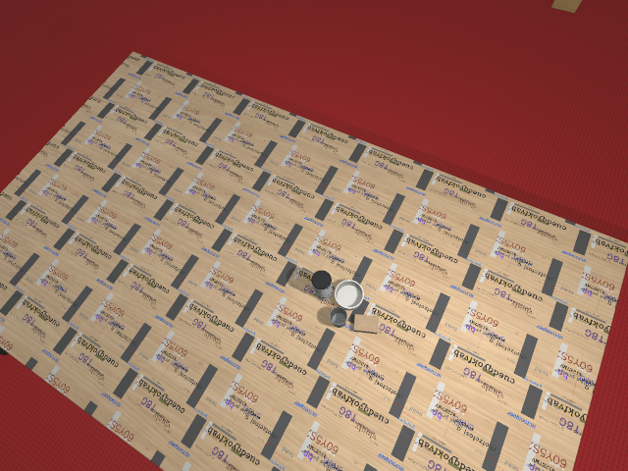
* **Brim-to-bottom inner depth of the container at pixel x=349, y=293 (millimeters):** 38
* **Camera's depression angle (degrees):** 67
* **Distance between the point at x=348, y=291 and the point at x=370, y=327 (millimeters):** 121
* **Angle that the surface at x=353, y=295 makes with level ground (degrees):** 0
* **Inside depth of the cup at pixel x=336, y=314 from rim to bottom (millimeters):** 66
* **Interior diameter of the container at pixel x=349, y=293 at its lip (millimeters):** 75
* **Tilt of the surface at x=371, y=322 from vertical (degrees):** 90
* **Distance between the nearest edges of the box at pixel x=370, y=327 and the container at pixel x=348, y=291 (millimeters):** 14
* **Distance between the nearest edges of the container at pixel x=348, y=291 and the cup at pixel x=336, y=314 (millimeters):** 9
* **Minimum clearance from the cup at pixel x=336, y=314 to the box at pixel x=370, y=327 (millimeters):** 21
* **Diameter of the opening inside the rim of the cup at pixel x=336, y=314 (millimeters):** 45
